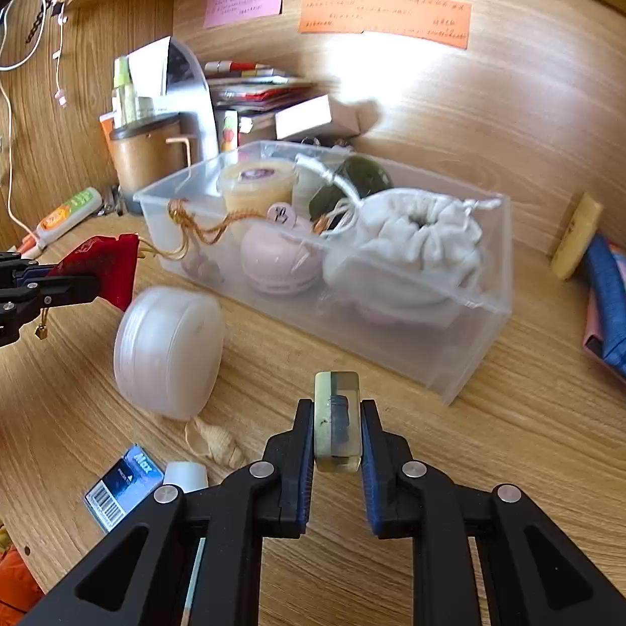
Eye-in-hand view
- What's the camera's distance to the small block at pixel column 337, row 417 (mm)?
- approx. 104 mm
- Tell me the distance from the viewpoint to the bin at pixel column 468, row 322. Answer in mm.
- approx. 126 mm
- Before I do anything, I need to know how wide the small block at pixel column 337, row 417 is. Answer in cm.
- approx. 1.6 cm
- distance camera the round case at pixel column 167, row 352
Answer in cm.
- approx. 11.5 cm
